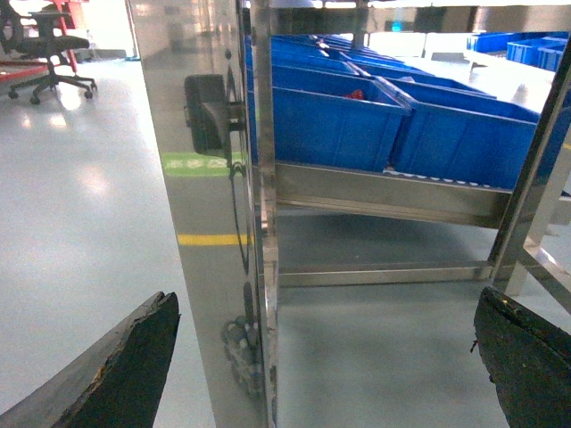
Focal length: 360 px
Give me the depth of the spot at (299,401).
The spot at (299,401) appears at a camera distance of 66.1 cm.

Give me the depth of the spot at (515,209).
The spot at (515,209) appears at a camera distance of 83.4 cm.

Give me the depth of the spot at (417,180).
The spot at (417,180) appears at a camera distance of 83.3 cm.

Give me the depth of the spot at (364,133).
The spot at (364,133) appears at a camera distance of 81.9 cm.

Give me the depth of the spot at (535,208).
The spot at (535,208) appears at a camera distance of 75.1 cm.

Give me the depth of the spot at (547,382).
The spot at (547,382) appears at a camera distance of 7.3 cm.

